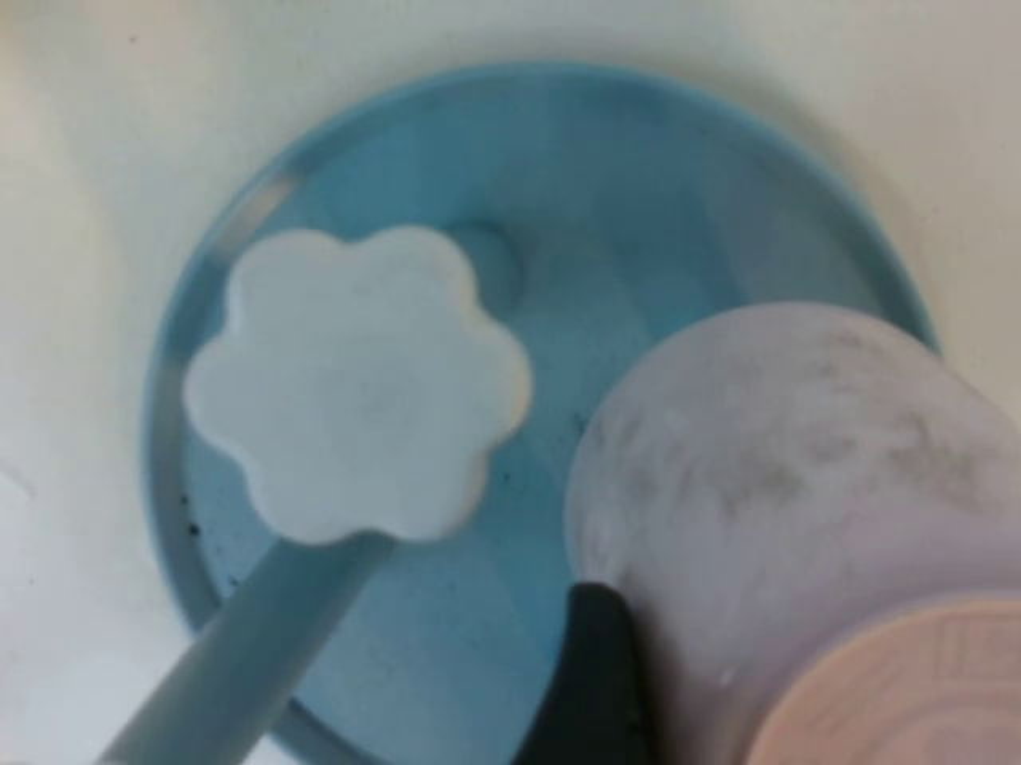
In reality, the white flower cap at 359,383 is 3 cm wide.
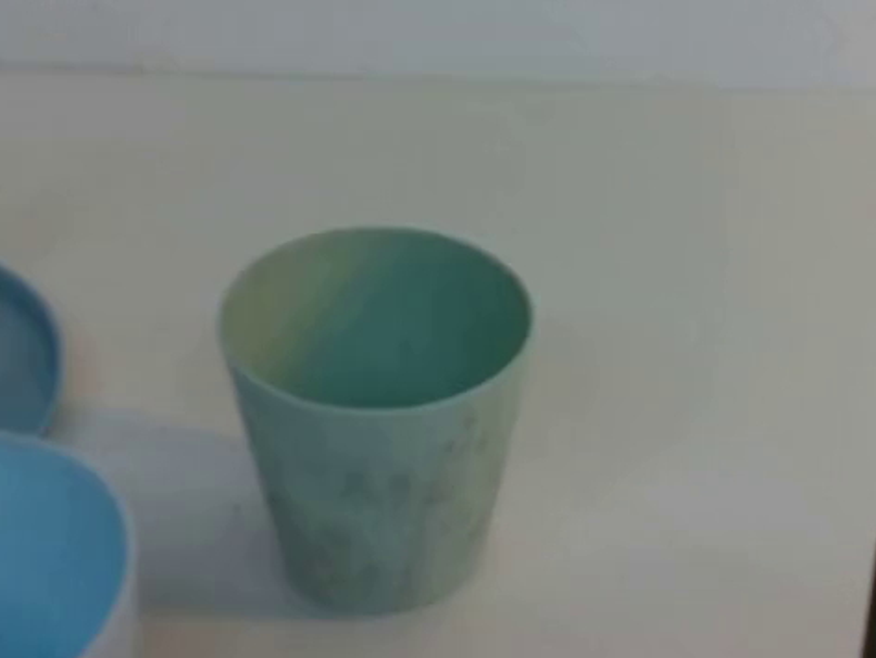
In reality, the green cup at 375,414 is 7 cm wide.
